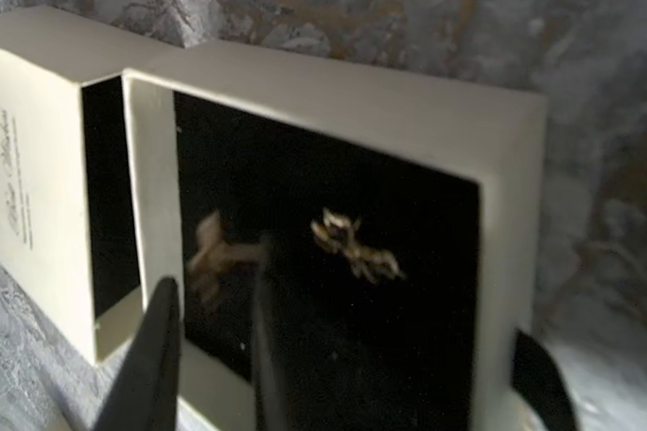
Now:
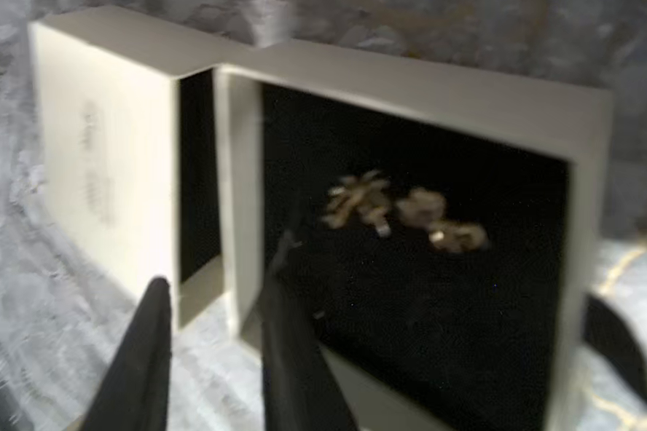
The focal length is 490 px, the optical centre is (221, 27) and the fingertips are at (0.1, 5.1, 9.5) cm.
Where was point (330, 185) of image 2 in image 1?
[247, 205]
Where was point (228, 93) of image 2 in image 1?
[133, 102]
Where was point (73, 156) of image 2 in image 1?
out of view
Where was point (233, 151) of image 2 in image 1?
[143, 167]
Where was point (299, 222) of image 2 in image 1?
[219, 246]
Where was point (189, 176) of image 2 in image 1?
[104, 193]
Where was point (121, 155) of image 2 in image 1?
[35, 170]
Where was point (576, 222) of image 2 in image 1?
[488, 251]
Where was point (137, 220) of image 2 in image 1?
[53, 241]
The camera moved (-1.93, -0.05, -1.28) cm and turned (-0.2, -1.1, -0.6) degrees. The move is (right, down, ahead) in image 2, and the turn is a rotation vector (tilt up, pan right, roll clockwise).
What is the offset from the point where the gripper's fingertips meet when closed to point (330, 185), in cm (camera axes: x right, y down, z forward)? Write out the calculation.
In image 1: (247, 205)
Lens distortion: small
Without the rotation = (247, 205) rotated by (0.2, 1.1, 0.6) degrees = (255, 204)
Disparity in x = 255 - 330 = -75 px
Pixels from centre = 255 - 221 = 34 px
Depth = (focal length × move right - pixels from centre × move ahead) / disparity = (490 × (-1.93) - 34 × (-1.28)) / (-75) = (-945.7 - (-43.52)) / (-75) = -902.18 / (-75) = 12.0 cm
Right of the camera ≈ 2.7 cm
Down from the camera ≈ 3.6 cm
Offset = (right, down, depth) - fingertips = (2.7, 3.6, 12.0) - (0.1, 5.1, 9.5) = (2.6, -1.5, 2.5) cm
Would the fingertips close on that exact spot? no
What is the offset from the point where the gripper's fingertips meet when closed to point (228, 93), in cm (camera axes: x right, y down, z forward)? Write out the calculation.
In image 1: (133, 102)
Lens distortion: small
Without the rotation = (133, 102) rotated by (0.2, 1.1, 0.6) degrees = (142, 99)
Disparity in x = 142 - 228 = -86 px
Pixels from centre = 142 - 221 = -79 px
Depth = (focal length × move right - pixels from centre × move ahead) / disparity = (490 × (-1.93) - (-79) × (-1.28)) / (-86) = (-945.7 - 101.12) / (-86) = -1046.82 / (-86) = 12.2 cm
Right of the camera = (x - centre x) × depth / focal length = (228 - 221) × 12.2 / 490 = 0.2 cm
Down from the camera = (y - centre y) × depth / focal length = (93 - 27) × 12.2 / 490 = 1.6 cm
Offset = (right, down, depth) - fingertips = (0.2, 1.6, 12.2) - (0.1, 5.1, 9.5) = (0.1, -3.5, 2.7) cm
Would the fingertips close on that exact spot? no
